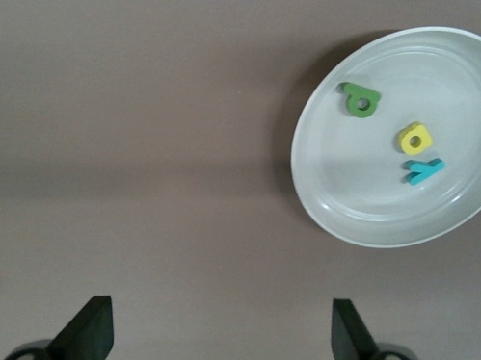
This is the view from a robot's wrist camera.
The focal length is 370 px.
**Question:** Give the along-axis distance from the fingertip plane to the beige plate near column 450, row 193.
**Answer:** 7.5 inches in the pointing direction.

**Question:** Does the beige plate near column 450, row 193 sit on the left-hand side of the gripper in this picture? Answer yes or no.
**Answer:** no

